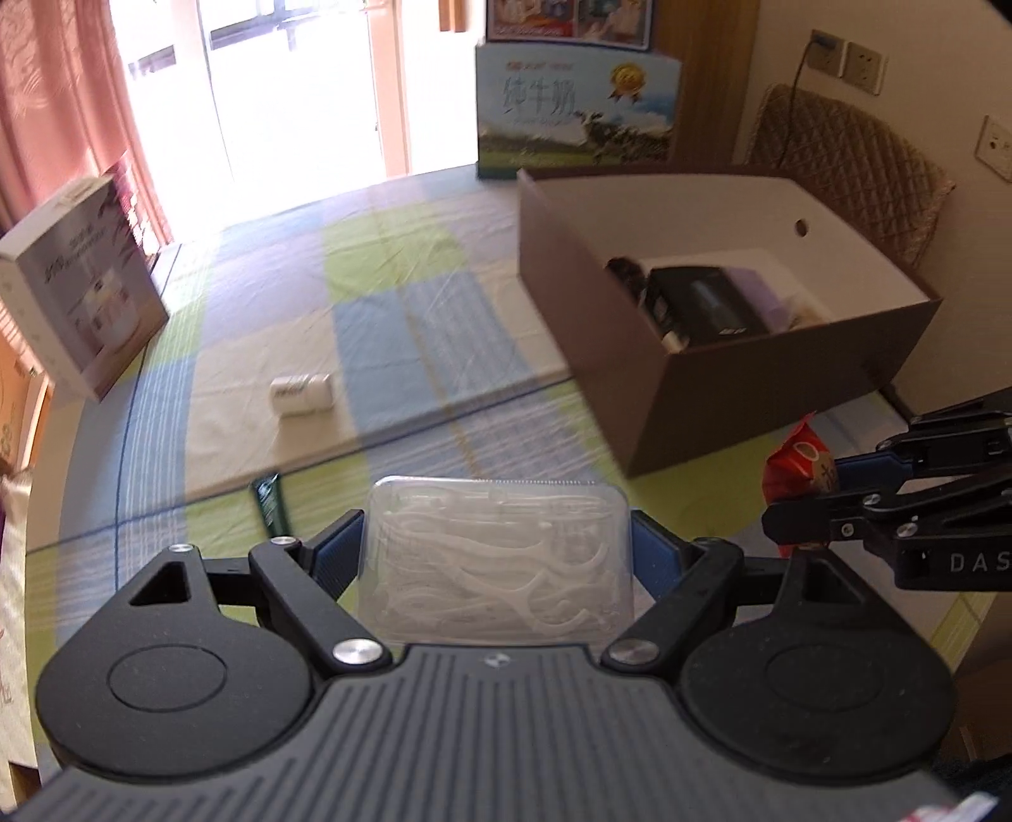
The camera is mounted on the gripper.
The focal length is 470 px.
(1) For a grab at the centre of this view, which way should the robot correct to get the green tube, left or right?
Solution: left
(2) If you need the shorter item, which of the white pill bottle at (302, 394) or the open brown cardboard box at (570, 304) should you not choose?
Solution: the open brown cardboard box
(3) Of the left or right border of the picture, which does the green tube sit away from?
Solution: right
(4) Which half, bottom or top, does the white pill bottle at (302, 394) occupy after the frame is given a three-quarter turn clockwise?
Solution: bottom
